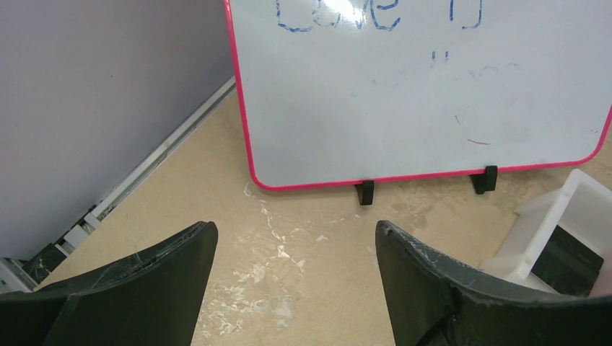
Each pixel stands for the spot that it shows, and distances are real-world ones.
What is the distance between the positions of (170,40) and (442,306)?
1.284 feet

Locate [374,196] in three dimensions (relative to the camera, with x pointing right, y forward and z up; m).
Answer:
(0.079, 0.389, -0.025)

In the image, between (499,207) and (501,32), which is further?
(499,207)

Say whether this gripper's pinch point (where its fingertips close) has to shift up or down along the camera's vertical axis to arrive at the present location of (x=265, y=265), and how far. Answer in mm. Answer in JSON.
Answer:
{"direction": "down", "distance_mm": 78}

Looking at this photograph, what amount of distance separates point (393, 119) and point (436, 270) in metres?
0.273

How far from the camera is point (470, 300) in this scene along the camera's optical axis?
2.47 inches

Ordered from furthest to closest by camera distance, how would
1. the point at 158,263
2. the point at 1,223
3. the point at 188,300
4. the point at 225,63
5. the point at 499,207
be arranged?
the point at 225,63, the point at 499,207, the point at 1,223, the point at 188,300, the point at 158,263

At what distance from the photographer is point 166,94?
0.399 m

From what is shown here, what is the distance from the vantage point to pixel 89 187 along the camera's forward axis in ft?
1.252

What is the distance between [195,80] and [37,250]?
0.286 meters

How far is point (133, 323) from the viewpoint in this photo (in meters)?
0.078

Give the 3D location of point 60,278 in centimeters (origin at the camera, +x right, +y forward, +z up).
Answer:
(-27.9, 34.2, -11.4)

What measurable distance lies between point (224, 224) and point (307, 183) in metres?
0.111

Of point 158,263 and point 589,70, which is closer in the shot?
point 158,263

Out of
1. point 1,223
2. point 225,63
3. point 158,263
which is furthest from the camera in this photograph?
point 225,63

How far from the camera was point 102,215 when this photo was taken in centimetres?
38.5

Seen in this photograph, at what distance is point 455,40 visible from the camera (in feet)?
1.005

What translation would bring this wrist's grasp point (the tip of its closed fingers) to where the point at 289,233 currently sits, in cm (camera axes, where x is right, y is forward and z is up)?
(-1.8, 22.1, -4.3)

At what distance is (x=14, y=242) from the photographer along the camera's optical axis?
34.5cm

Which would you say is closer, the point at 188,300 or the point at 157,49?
the point at 188,300

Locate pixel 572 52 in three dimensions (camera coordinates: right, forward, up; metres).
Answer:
(0.271, 0.317, 0.128)

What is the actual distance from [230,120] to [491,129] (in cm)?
32.1

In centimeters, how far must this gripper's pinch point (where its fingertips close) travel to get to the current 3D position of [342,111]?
20.9

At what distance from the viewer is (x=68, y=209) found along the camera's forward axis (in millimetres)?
375

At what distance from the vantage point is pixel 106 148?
1.219 ft

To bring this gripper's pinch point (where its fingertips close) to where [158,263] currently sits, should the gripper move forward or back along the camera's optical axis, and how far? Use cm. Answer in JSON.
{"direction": "back", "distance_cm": 5.8}

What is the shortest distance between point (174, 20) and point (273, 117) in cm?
16.0
